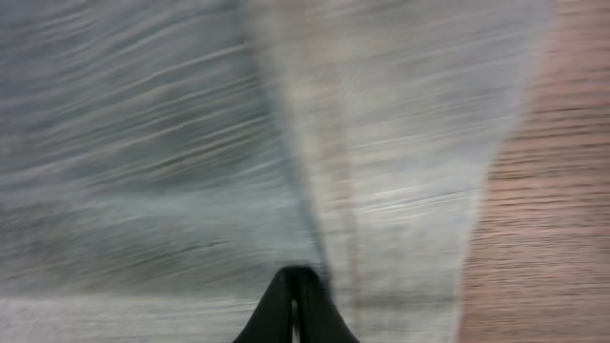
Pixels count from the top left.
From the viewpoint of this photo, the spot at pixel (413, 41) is 76 millimeters away.
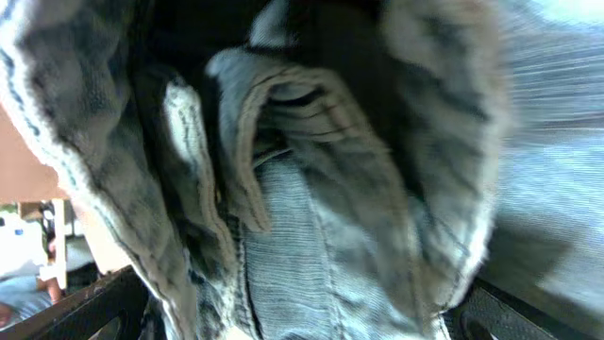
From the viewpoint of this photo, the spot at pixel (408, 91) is 83 millimeters away.
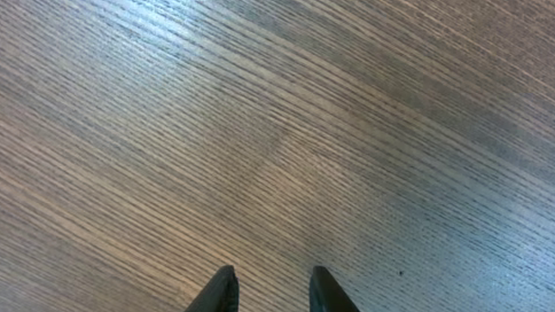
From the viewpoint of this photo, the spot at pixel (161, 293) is 181 millimeters away.
